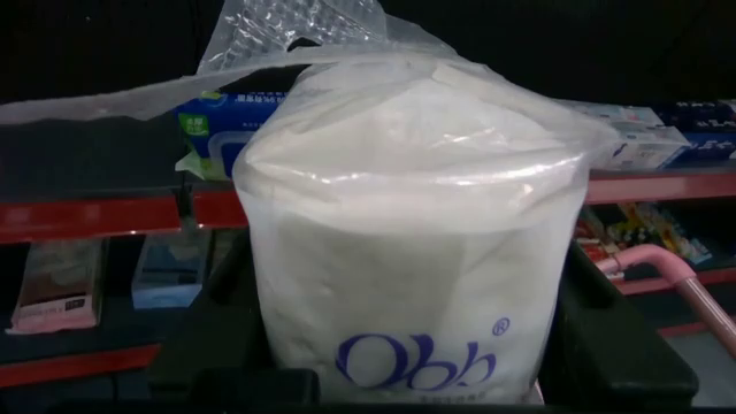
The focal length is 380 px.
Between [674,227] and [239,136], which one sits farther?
[674,227]

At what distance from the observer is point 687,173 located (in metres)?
0.534

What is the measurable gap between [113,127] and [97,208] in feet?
0.336

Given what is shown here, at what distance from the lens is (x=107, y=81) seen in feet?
1.505

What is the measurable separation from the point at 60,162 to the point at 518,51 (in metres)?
0.693

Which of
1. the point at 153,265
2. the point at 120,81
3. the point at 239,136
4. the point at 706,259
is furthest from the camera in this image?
the point at 706,259

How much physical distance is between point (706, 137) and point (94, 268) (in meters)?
0.986

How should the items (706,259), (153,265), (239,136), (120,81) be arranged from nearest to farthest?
(239,136)
(120,81)
(153,265)
(706,259)

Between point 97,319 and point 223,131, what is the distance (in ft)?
1.771

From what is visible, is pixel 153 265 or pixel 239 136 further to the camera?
pixel 153 265

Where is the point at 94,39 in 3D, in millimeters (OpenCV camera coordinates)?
(-354, -221, 500)

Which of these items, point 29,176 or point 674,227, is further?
point 674,227

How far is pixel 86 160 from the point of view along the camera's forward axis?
38.1 centimetres

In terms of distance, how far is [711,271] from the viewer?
94.1 cm

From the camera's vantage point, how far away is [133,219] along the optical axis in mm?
375

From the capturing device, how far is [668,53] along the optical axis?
757mm

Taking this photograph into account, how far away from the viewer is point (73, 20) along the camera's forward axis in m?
0.495

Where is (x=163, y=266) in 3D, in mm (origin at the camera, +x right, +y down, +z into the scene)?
(-364, 108, 691)

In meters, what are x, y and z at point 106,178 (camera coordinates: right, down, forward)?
(-0.252, -0.027, 0.371)

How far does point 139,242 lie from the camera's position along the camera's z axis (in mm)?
730

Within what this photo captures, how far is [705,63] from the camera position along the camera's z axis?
79.5 cm

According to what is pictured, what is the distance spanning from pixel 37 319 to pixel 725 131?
1.089 meters

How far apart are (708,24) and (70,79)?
1.077 meters
